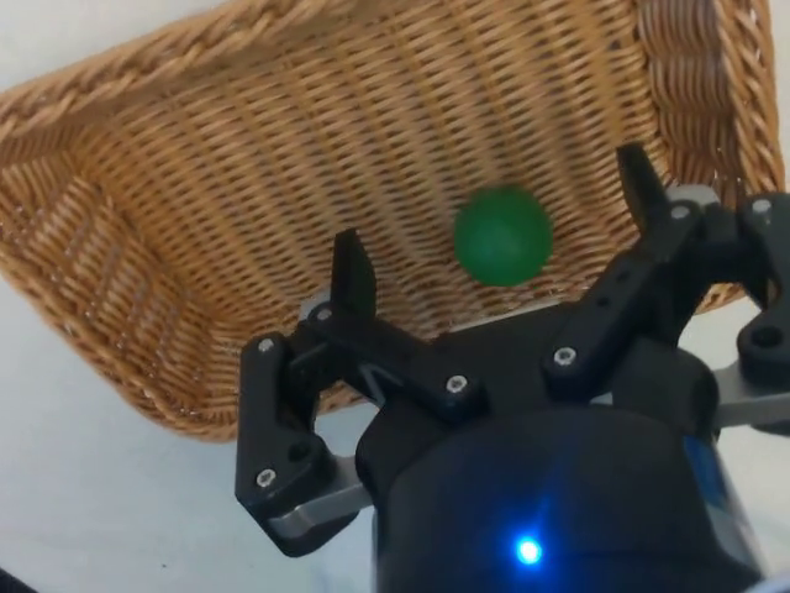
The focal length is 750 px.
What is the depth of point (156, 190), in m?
0.342
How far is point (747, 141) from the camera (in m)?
0.274
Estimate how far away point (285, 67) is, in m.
0.305
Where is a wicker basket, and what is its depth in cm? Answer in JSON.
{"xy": [185, 172], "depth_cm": 33.4}
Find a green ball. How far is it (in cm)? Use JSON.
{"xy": [503, 227], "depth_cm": 32.4}
